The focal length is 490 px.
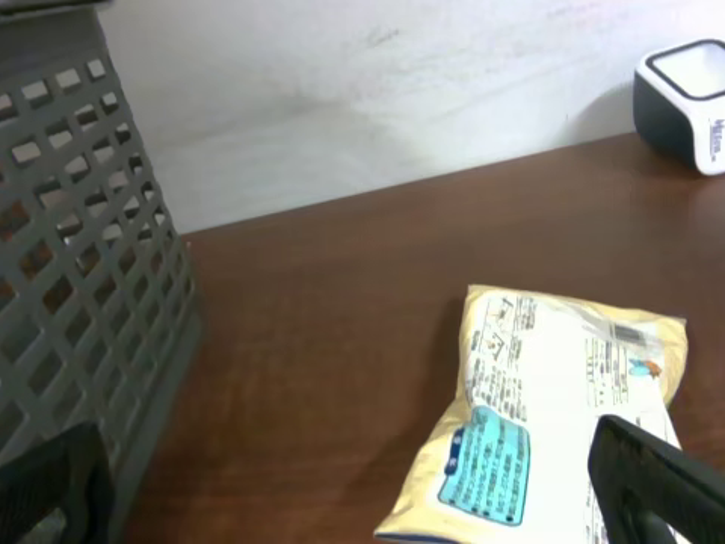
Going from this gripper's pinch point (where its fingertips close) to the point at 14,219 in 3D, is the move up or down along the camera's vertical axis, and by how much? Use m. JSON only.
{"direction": "up", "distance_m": 0.060}

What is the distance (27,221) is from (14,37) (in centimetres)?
9.9

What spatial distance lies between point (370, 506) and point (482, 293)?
164 millimetres

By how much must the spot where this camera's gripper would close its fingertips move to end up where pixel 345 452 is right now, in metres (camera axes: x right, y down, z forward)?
(-0.008, 0.079, 0.211)

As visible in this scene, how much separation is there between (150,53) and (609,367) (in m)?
0.581

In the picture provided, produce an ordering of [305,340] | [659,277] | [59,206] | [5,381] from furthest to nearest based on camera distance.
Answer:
[305,340], [659,277], [59,206], [5,381]

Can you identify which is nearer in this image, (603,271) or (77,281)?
(77,281)

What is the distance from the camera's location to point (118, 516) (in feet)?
0.976

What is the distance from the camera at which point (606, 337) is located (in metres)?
0.271

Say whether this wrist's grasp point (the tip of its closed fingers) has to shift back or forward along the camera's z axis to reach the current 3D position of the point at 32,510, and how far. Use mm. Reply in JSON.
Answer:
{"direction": "back", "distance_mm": 23}

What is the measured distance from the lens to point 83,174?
0.304 meters

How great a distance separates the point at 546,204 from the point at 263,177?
13.91 inches

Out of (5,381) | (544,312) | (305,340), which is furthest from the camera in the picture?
(305,340)

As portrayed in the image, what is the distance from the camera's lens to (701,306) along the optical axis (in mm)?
326

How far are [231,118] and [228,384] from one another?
35.7 cm

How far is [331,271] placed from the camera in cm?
49.9

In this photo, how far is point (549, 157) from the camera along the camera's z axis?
577 millimetres

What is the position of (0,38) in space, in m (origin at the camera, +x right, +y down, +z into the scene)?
(-0.184, -0.119, 0.244)

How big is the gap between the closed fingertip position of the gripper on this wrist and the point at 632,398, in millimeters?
198

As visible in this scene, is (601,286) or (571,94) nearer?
(601,286)

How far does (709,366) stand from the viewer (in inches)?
11.26

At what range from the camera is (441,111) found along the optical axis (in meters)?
0.582

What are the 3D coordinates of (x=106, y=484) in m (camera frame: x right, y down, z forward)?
(-0.051, 0.042, 0.096)

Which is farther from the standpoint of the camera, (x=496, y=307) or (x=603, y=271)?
(x=603, y=271)

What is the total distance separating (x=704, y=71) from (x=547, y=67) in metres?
0.150

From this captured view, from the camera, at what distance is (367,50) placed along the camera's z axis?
0.552 metres

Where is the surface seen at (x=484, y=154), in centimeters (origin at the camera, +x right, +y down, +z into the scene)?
(14.9, -14.4, 60.6)
